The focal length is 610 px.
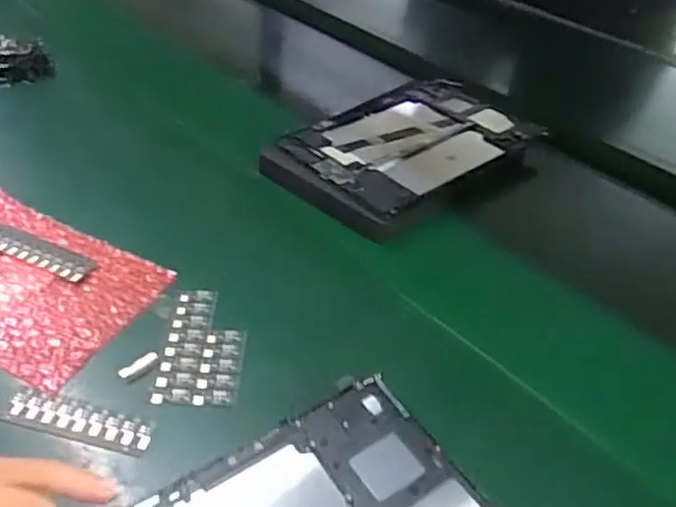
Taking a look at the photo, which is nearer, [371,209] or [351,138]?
[371,209]

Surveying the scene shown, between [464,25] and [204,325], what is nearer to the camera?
[204,325]

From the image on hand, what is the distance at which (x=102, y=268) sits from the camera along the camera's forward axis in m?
0.439

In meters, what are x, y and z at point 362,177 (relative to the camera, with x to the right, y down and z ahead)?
(0.021, -0.066, 0.520)

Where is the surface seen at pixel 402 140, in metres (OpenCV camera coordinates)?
(0.061, -0.107, 0.577)

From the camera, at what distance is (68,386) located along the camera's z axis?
368 mm

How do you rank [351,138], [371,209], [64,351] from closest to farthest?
[64,351] < [371,209] < [351,138]

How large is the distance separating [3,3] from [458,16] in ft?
2.315

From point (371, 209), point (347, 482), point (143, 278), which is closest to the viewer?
point (347, 482)

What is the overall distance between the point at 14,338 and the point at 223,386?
0.143 metres

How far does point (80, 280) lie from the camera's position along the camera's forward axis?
1.407ft

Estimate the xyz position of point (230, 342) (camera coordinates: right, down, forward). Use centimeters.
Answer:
(-7.1, 5.9, 39.9)

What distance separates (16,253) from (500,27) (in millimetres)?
858

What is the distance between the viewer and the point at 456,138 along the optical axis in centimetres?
58.9

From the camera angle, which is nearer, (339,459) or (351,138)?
(339,459)

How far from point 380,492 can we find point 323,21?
0.730 m

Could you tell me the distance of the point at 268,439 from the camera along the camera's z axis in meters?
0.322

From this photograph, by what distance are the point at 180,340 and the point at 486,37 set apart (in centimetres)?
84.4

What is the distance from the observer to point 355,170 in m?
0.528

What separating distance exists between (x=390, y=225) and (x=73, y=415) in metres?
0.262

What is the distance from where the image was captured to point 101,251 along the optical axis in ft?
1.487

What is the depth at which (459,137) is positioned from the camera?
59.2 centimetres

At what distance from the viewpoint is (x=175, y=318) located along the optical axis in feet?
1.356
